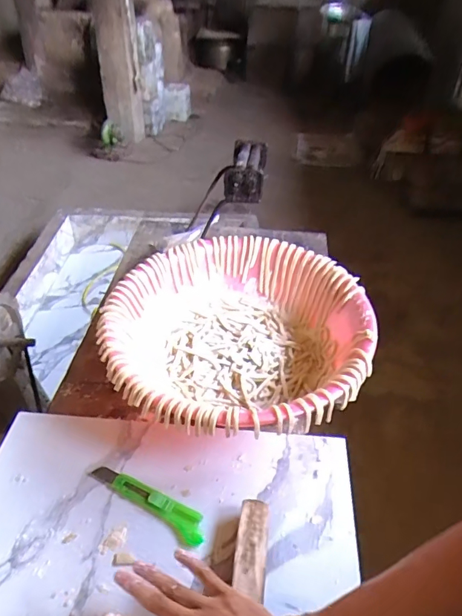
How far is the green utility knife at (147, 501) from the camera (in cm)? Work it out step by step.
Opposite edges: (101, 466), (202, 543)
Real size across the view: about 16.6 cm
Size in pixels = sqrt((202 - 101)^2 + (543 - 466)^2) = 127 px
Focal length: about 450 px
Distance = focal length * real size / size in pixels = 450 * 16.6 / 127 = 58.8 cm
